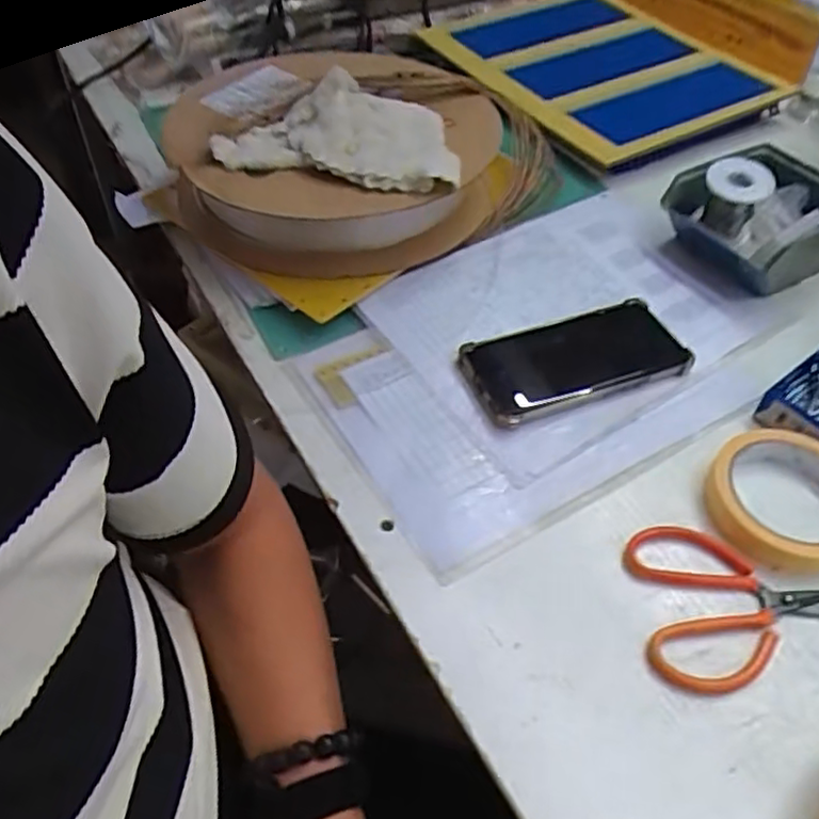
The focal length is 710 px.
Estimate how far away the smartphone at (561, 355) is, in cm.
54.2
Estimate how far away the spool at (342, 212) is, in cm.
67.4
